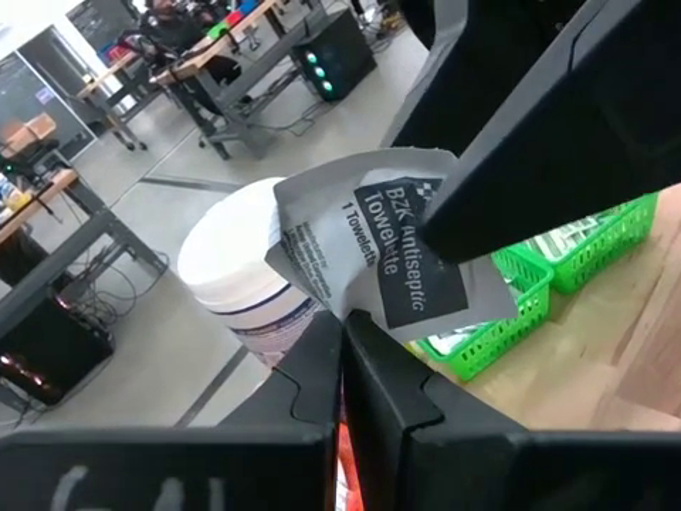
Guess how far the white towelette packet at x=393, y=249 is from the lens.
approx. 0.3 ft
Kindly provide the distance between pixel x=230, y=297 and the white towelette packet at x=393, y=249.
approx. 0.7 ft
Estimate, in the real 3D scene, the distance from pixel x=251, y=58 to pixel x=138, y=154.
approx. 8.2 ft
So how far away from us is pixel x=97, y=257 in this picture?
approx. 9.3 ft
